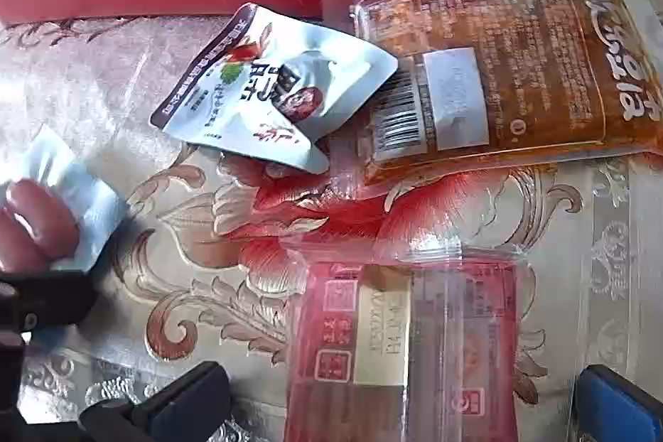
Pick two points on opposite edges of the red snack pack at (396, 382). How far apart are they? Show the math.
Real size ~ 5.5 cm
Edges: (287, 383), (513, 382)
Size in the image = sqrt((513 - 287)**2 + (383 - 382)**2) = 226 px
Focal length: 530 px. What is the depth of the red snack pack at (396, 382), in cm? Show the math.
Depth = focal length * real size / size in the image = 530 * 5.5 / 226 = 12.9 cm
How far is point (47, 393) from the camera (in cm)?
14.5
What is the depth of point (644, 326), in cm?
15.5
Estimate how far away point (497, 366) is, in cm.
12.6
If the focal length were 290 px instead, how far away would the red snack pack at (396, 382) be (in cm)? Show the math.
Depth = focal length * real size / size in the image = 290 * 5.5 / 226 = 7.1 cm
